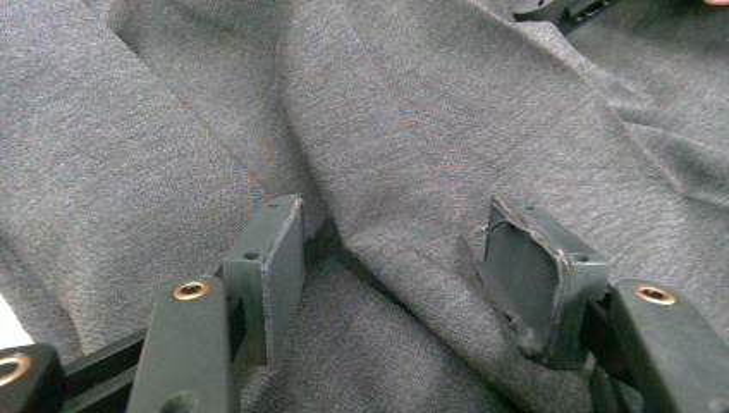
> i need the depth for the spot at pixel (296, 188)
Use centimetres. Leave out the unit.
13.6
> i need the depth for the spot at pixel (294, 277)
Use centimetres. Leave out the unit.
9.0
> i need the depth for the spot at pixel (275, 43)
Use centimetres. Leave out the unit.
16.9
